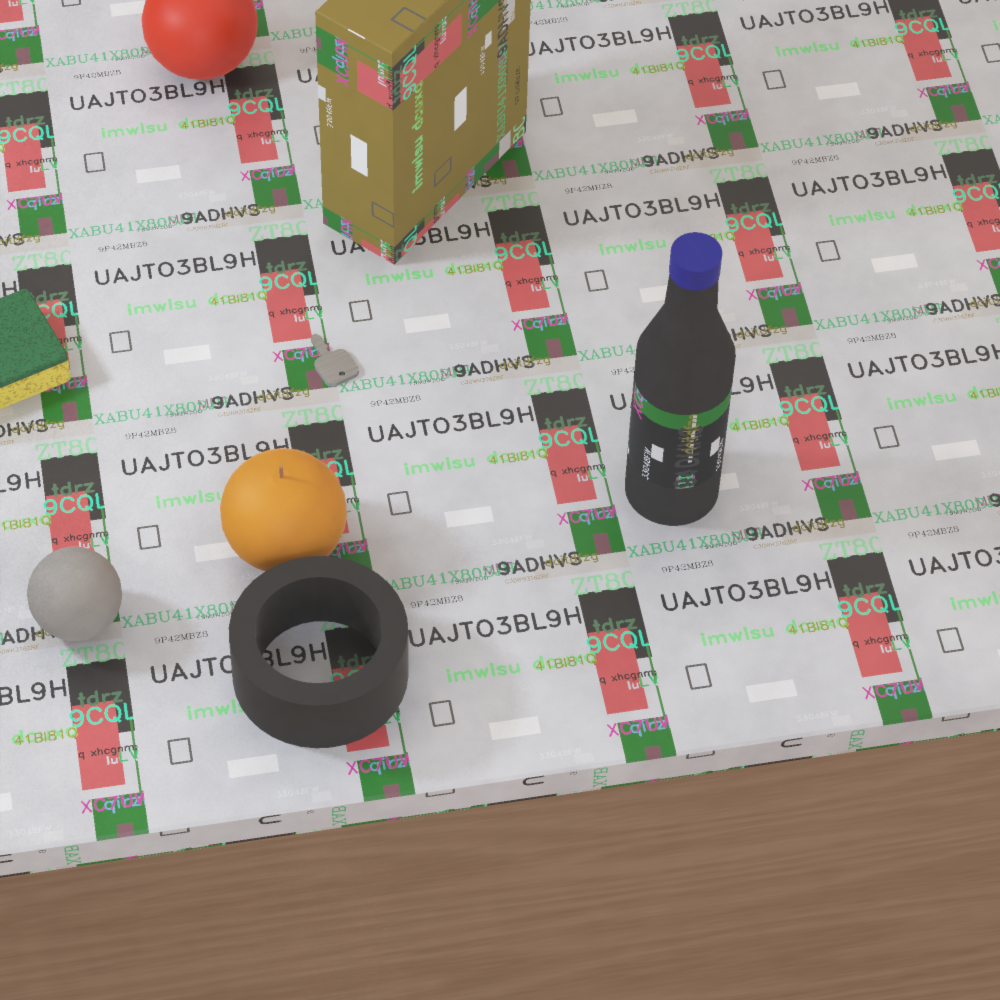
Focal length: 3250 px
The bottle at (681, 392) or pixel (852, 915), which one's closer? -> the bottle at (681, 392)
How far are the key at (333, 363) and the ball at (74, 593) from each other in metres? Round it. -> about 0.3 m
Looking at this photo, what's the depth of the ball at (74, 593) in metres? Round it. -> about 1.9 m
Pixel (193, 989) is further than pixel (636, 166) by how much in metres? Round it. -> about 0.6 m
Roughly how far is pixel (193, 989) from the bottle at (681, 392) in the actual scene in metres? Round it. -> about 1.1 m
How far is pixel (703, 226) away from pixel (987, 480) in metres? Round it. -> about 0.3 m
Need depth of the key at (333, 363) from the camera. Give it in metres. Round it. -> about 2.1 m
